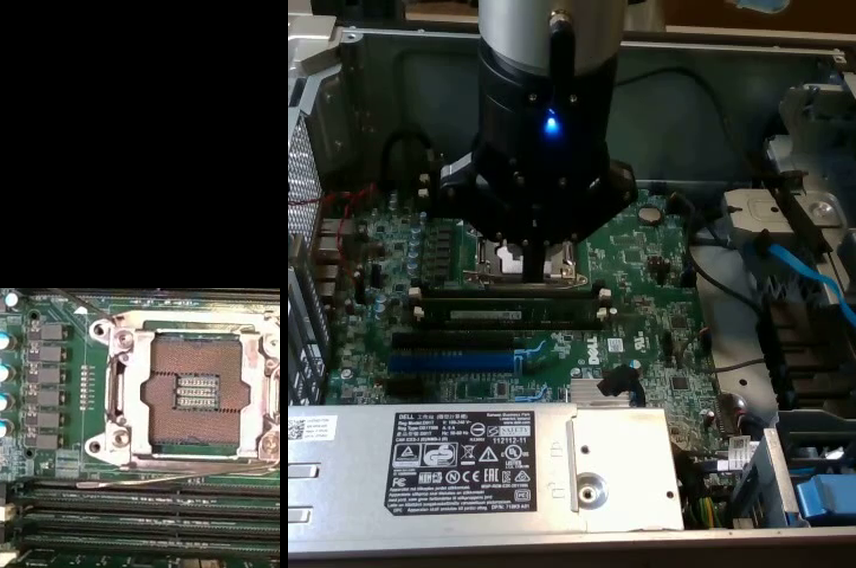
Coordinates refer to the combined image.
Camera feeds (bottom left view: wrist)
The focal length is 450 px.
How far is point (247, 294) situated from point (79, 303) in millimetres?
80

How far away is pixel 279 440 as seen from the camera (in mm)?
204

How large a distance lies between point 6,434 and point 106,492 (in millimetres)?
55

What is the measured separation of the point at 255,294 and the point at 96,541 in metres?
0.141

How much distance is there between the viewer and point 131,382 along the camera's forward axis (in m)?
0.208

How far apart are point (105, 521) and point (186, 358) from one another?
0.087m

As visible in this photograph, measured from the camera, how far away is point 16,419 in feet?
0.721

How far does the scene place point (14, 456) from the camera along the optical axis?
0.726 feet

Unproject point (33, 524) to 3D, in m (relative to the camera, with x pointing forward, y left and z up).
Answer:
(0.218, 0.051, -0.046)

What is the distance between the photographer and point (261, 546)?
211 millimetres

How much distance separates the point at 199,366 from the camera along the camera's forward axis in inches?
8.21

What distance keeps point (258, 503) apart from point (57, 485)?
0.317 feet

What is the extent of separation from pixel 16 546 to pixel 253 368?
14.0cm

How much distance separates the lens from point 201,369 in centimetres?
20.8

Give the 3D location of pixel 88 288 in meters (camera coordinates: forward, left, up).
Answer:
(0.211, 0.024, 0.067)

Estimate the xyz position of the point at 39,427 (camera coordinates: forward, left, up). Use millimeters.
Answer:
(218, 48, 1)

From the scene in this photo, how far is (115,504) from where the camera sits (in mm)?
217

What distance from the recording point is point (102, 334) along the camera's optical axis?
21.3 centimetres
